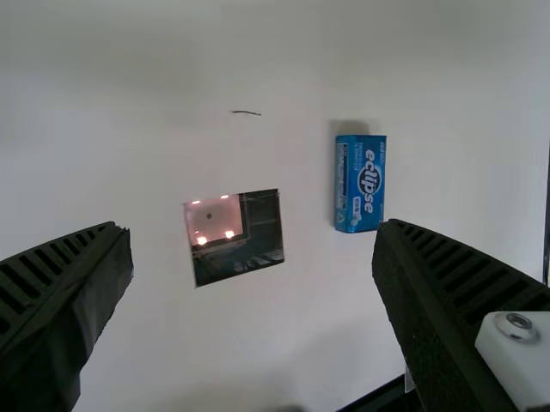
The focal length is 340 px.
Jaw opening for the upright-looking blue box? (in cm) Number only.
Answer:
3.8
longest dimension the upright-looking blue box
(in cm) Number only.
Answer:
7.5
